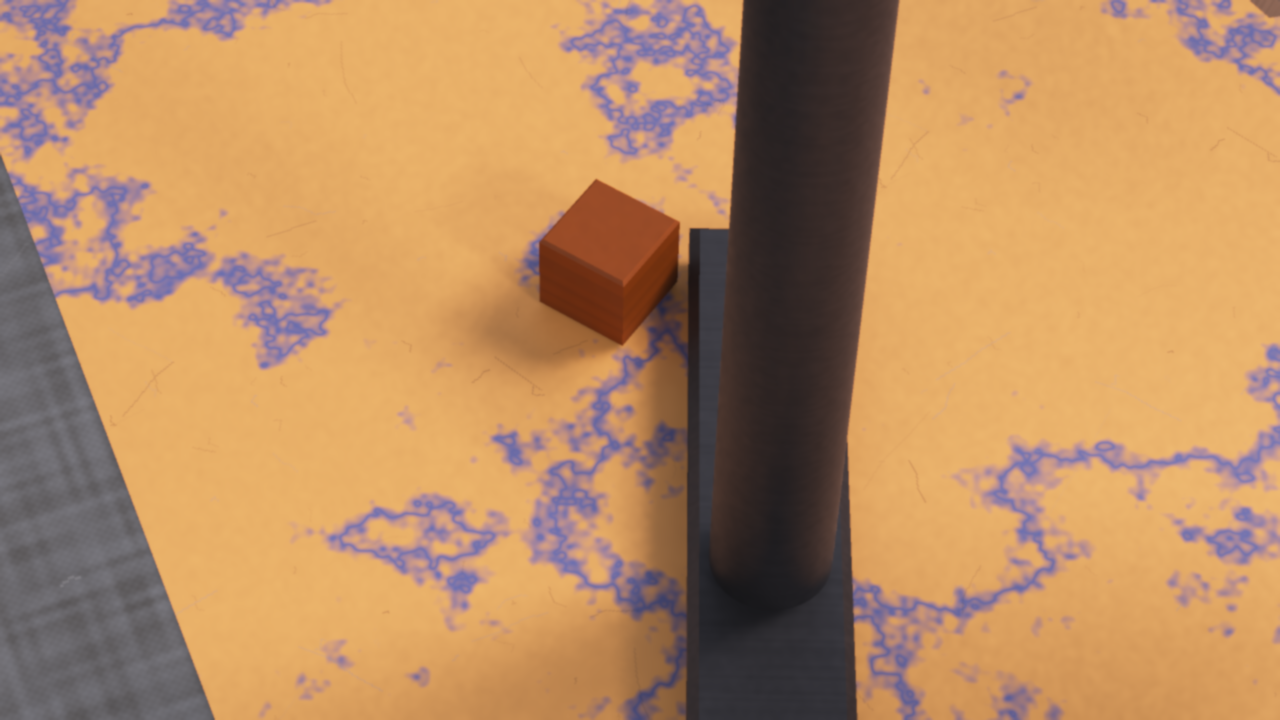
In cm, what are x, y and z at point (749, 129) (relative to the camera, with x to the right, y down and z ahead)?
(1.6, -3.4, 45.2)

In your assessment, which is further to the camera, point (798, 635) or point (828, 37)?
point (798, 635)

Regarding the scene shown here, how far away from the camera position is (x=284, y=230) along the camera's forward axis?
614 millimetres

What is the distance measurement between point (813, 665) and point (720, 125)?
0.14 m

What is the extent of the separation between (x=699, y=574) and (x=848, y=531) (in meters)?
0.03

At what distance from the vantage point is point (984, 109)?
638mm

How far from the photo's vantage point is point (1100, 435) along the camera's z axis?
586 mm

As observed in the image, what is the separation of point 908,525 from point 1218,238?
98mm

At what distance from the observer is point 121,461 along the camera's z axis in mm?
579

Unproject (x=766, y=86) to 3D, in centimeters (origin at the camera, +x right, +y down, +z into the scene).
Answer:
(1.8, -4.0, 44.1)

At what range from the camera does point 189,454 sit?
580mm

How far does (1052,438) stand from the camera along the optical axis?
586 mm

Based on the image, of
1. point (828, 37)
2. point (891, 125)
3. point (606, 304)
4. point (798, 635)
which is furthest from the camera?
point (891, 125)

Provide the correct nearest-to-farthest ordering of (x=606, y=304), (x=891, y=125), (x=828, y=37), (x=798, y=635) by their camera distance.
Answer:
1. (x=828, y=37)
2. (x=798, y=635)
3. (x=606, y=304)
4. (x=891, y=125)

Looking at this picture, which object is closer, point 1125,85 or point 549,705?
point 549,705

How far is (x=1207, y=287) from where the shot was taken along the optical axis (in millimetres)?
609

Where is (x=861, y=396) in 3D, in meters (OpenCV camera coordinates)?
(0.043, 0.007, 0.591)

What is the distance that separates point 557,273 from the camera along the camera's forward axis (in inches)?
23.33

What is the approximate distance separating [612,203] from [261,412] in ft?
0.26

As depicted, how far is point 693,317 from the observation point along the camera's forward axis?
1.931 ft

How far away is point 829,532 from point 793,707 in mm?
31

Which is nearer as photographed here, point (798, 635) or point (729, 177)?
point (798, 635)

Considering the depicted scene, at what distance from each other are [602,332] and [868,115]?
0.524ft
